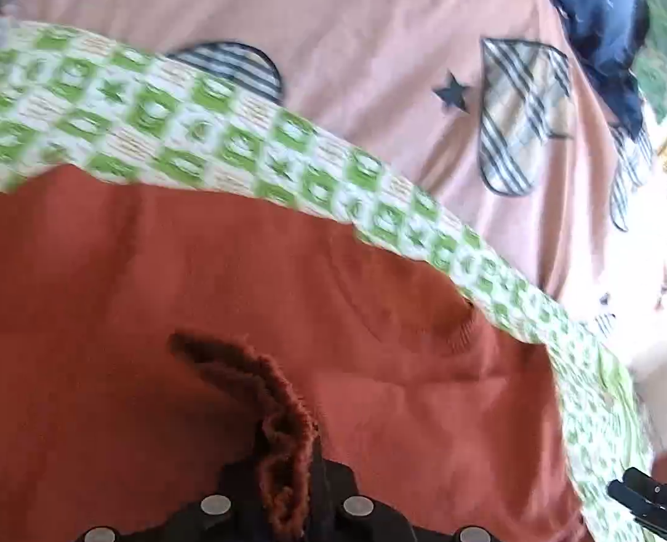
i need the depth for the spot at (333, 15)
around 29.2 cm
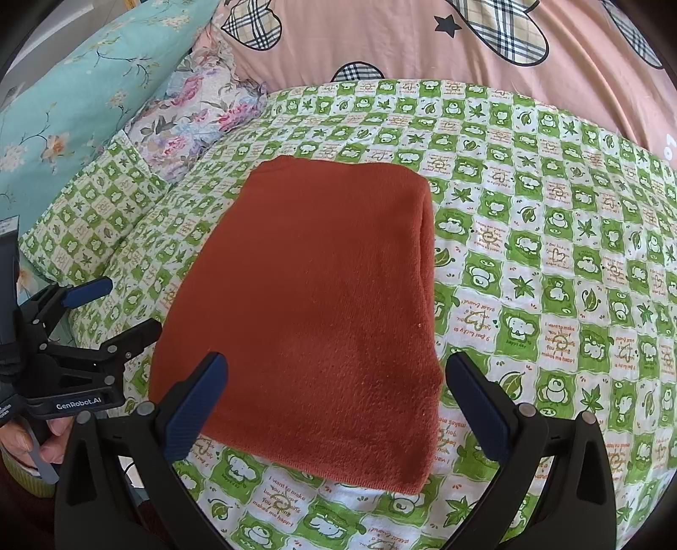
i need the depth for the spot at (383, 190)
around 23.1 cm
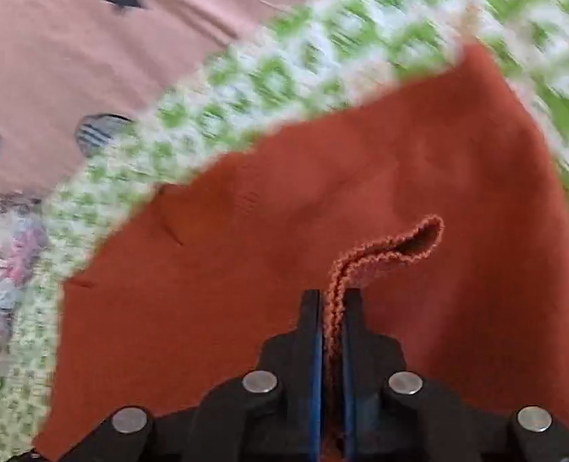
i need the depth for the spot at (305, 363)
around 8.9 cm
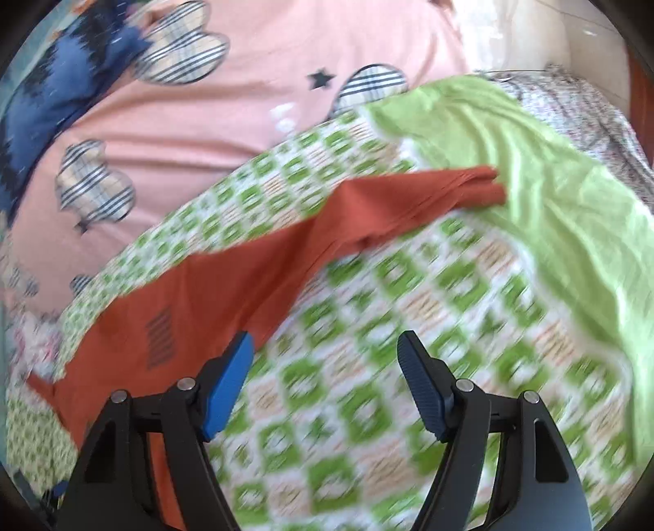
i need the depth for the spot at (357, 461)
around 14.2 cm
